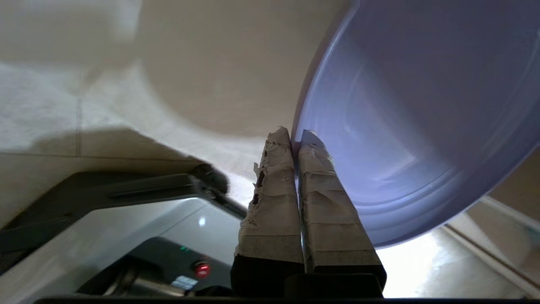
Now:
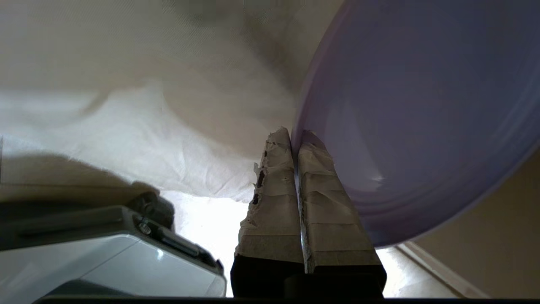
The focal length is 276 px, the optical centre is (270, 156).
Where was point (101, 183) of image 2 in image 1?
[161, 156]
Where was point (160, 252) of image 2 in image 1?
[225, 215]
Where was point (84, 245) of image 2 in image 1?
[162, 206]
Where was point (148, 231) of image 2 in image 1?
[213, 196]
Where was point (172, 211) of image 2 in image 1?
[225, 181]
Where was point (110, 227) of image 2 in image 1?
[182, 191]
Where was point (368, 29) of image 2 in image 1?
out of view
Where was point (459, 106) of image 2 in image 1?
out of view
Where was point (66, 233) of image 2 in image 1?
[146, 195]
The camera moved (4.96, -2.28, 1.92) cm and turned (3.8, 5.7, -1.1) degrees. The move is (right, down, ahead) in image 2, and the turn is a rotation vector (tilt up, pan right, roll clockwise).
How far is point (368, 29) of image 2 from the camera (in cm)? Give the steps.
Same point in image 1: out of view, so can't triangulate
Depth ≈ 13.7 cm
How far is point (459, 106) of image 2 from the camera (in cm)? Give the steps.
Same point in image 1: out of view, so can't triangulate
Depth ≈ 18.8 cm
